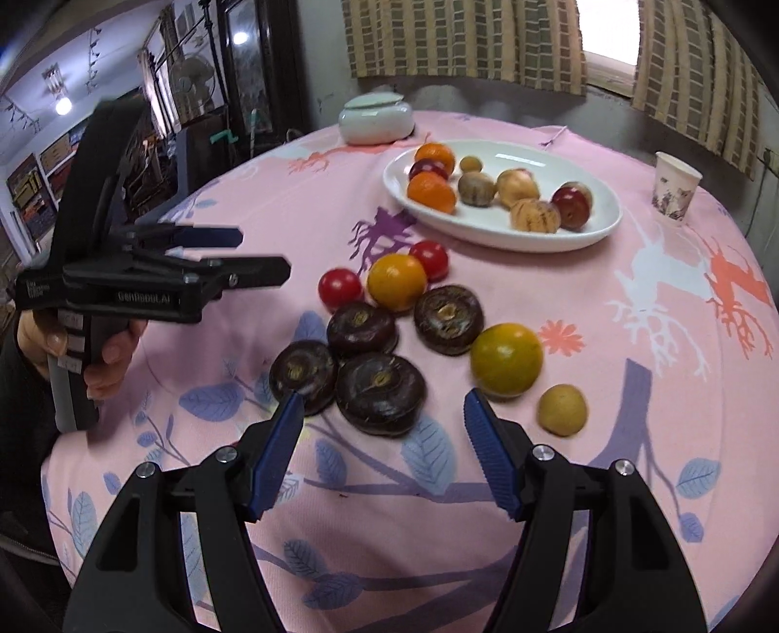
Does the orange fruit at (396, 278) fall short of being as close to the camera as the small yellow fruit at (564, 412)?
yes
Suppose a leash fixed at the camera lets a toy go as far as the small yellow fruit at (564, 412) at most. Could the toy get to the orange fruit at (396, 278)?
no
In a left-right flipped copy of this picture, which side would the orange fruit at (396, 278) be on relative to the small yellow fruit at (564, 412), left or right?
right
If you traced a finger across the picture starting from its left side, would it hit the orange fruit at (396, 278) after the small yellow fruit at (564, 412)?
no
